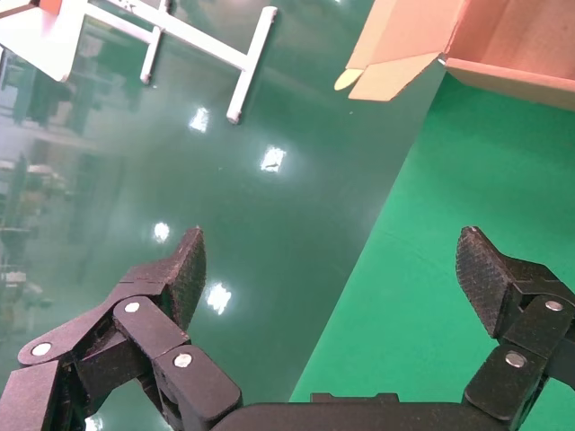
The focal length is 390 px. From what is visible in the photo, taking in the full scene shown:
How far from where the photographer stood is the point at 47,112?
238.0cm

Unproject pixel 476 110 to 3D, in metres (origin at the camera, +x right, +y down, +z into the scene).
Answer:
(0.157, -0.087, 0.316)

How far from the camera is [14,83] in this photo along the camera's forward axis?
267.7cm

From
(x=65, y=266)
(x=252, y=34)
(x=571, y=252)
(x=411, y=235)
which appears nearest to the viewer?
(x=571, y=252)

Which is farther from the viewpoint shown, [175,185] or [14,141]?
[14,141]

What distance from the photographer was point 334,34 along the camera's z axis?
1.24 m

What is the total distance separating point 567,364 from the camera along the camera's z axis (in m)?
0.10

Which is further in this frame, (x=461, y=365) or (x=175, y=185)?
(x=175, y=185)

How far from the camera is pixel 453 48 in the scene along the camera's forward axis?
28.5 cm

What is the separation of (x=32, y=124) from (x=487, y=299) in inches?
113.51

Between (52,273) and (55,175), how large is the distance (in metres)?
0.54

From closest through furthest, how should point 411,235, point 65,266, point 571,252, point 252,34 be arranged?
1. point 571,252
2. point 411,235
3. point 252,34
4. point 65,266

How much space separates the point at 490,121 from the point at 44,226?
7.871 feet

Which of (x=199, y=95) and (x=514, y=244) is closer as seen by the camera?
(x=514, y=244)

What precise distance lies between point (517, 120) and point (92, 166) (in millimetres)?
2094

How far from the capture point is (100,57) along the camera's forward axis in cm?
221.3

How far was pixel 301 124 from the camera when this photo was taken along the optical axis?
130.7 centimetres

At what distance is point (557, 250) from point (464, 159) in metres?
0.10

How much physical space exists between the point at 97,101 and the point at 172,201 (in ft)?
2.74

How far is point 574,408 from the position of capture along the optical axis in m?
0.25

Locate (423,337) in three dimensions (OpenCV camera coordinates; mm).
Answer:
(117, 105, 329)

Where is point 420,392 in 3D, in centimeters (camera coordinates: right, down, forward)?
(11.4, 15.2, 32.6)

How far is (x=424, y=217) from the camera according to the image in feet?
1.11
